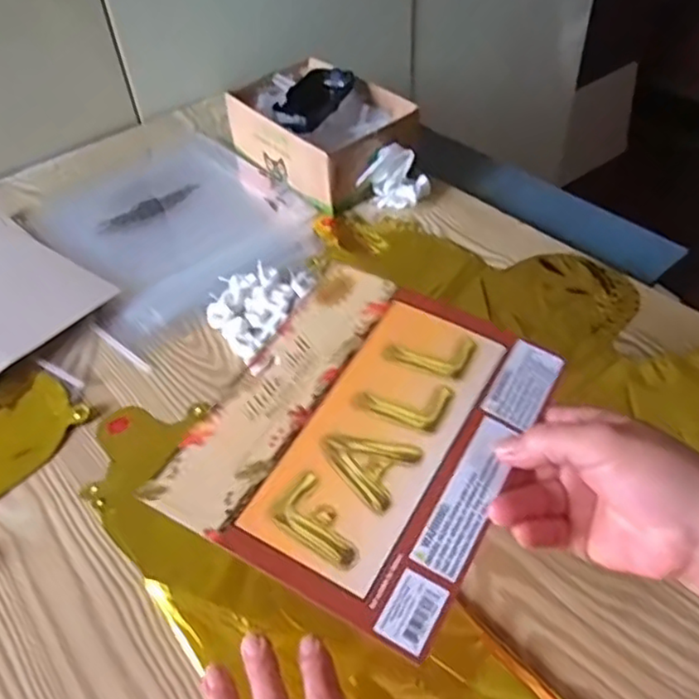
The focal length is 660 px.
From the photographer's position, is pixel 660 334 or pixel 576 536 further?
pixel 660 334

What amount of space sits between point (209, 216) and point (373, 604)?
1.598ft

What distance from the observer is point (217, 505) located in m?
0.332

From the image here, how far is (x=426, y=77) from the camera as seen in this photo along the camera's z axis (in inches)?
62.52

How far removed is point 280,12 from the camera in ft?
3.569

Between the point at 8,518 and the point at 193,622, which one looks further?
the point at 8,518

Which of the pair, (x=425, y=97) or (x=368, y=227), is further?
(x=425, y=97)

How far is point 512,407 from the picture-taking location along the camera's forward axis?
36.2 centimetres

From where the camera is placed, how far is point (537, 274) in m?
0.587

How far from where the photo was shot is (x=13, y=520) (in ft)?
1.464

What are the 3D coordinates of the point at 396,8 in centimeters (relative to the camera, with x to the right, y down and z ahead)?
(7.6, -55.2, 107.3)

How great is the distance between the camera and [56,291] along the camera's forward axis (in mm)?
596

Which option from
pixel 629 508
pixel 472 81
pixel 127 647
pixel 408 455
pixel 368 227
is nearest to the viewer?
pixel 629 508

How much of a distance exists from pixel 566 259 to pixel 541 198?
0.133 metres

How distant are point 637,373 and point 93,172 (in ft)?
2.035

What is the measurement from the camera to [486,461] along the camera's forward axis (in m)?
0.341

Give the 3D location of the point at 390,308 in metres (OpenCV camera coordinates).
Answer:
(0.025, -0.025, 0.408)

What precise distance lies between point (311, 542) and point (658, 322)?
1.190ft

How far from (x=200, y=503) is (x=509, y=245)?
40.4 cm

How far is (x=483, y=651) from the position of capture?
36.7 centimetres

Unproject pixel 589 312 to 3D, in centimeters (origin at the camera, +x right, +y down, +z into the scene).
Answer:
(20.1, -3.1, 55.4)

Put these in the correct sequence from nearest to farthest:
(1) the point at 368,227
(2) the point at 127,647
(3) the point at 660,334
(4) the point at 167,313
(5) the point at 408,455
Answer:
(5) the point at 408,455
(2) the point at 127,647
(3) the point at 660,334
(4) the point at 167,313
(1) the point at 368,227

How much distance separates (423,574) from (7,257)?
51.3 cm
